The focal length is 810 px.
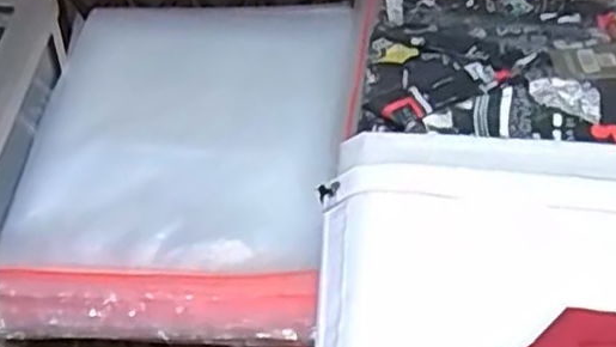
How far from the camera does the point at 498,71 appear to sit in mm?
739

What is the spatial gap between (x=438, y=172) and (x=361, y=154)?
2.57 inches

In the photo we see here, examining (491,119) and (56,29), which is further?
(56,29)

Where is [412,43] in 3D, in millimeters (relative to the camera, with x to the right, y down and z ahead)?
(99, -123, 782)

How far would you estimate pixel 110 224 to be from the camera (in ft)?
2.296

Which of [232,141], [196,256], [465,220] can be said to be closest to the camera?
[465,220]

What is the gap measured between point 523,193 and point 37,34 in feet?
1.511

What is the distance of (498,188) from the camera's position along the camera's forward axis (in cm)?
60.1

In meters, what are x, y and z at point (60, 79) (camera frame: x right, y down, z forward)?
(-0.250, -0.095, 0.813)

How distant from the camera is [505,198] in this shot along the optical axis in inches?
23.43

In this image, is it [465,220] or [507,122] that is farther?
[507,122]

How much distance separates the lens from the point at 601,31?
0.784 m

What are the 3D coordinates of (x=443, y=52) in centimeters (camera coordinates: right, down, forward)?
(12.5, -11.3, 76.7)

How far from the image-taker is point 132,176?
0.749m

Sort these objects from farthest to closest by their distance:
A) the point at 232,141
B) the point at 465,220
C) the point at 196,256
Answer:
the point at 232,141, the point at 196,256, the point at 465,220

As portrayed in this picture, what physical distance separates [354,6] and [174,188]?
0.277 metres

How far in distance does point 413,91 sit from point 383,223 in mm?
165

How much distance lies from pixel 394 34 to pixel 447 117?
0.127m

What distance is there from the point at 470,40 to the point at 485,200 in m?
0.231

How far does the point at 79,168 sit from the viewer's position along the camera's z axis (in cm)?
74.1

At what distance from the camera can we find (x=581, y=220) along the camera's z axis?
58.8 centimetres

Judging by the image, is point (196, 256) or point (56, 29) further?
point (56, 29)

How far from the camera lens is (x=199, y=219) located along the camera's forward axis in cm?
70.7
